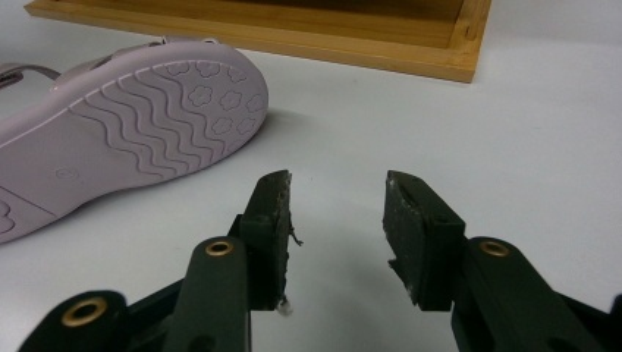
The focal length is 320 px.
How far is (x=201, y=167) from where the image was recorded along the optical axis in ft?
0.587

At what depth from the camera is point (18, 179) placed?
0.141m

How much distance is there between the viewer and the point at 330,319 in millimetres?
126

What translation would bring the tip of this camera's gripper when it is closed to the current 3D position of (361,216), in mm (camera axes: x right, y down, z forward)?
(16, 13, 40)

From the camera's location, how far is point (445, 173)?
16.2 cm

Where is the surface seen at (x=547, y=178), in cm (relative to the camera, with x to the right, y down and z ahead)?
(11.5, 0.1, 15.3)

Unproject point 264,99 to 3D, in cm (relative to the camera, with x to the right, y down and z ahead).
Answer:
(-2.5, -4.1, 17.2)

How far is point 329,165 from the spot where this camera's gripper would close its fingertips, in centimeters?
6.3

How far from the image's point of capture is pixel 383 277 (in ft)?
0.437

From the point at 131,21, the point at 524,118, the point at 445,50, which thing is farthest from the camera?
the point at 131,21

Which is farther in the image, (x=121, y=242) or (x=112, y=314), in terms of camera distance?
(x=121, y=242)

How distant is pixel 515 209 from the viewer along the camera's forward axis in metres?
0.145

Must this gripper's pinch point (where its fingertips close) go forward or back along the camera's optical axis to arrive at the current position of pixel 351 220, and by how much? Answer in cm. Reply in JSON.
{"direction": "forward", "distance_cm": 3.9}

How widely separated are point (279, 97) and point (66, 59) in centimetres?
21.7

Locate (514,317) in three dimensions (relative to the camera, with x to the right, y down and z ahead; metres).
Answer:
(0.032, 0.023, 0.050)

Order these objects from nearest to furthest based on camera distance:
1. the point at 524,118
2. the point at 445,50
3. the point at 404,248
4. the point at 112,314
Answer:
the point at 112,314
the point at 404,248
the point at 524,118
the point at 445,50

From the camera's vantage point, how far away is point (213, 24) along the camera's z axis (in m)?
0.275

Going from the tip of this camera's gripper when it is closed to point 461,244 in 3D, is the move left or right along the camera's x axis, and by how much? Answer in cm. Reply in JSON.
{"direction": "right", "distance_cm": 2.5}

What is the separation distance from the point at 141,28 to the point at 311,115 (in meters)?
0.209

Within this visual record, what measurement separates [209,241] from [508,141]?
16.5 cm

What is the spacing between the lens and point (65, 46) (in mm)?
302

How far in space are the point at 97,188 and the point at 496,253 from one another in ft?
0.573

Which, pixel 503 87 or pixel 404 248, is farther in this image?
pixel 503 87

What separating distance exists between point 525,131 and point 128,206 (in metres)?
0.220

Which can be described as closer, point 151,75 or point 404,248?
point 404,248

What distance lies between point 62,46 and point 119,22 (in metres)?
0.059

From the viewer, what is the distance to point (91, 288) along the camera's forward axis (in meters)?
0.145
